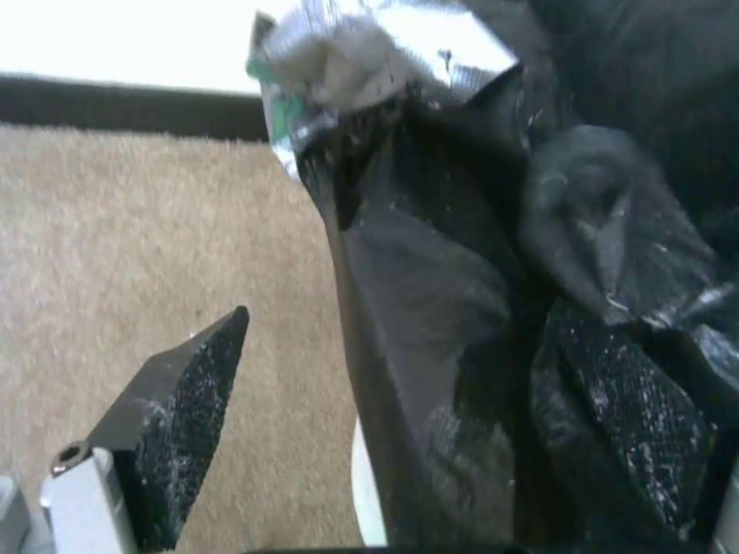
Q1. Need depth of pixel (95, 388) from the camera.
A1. 35.9 cm

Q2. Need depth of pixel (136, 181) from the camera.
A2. 46.2 cm

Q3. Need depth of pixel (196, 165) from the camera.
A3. 48.7 cm

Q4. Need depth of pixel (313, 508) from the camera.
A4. 35.3 cm

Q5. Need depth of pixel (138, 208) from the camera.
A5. 44.7 cm

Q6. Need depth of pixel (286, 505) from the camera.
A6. 35.0 cm

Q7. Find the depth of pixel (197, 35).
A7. 42.7 cm

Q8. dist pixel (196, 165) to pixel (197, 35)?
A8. 11.9 cm

